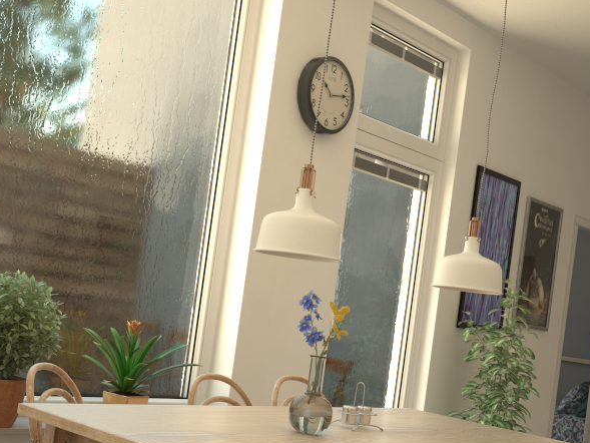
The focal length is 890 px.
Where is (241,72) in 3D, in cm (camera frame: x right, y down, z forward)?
(-25, -69, 419)

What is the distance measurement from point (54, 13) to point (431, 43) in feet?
8.23

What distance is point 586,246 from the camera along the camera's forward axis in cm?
889

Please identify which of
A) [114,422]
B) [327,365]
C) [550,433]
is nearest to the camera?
[114,422]

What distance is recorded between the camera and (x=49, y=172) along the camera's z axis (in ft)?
11.3

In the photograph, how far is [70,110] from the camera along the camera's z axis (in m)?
3.51

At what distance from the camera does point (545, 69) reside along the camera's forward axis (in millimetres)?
6173

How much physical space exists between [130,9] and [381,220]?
77.2 inches

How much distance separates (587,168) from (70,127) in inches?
175

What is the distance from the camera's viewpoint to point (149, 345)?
3480 mm

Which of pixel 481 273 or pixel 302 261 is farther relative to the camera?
pixel 302 261

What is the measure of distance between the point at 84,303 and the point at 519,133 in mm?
3422

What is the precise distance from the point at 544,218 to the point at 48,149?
12.7 ft

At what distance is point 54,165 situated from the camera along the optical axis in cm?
346

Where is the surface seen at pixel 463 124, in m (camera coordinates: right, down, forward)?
(0.99, -0.57, 5.42)

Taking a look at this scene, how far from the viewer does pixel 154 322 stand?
12.7 ft

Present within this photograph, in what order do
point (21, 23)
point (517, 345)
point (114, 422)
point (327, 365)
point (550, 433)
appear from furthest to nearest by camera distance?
point (550, 433) > point (517, 345) > point (327, 365) > point (21, 23) > point (114, 422)

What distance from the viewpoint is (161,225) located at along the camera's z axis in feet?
12.8

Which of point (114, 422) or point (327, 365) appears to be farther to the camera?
point (327, 365)

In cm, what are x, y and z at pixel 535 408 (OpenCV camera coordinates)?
(169, 132, 633)

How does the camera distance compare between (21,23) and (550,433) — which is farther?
(550,433)

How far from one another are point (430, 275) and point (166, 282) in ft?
6.53

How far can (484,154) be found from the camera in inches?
221
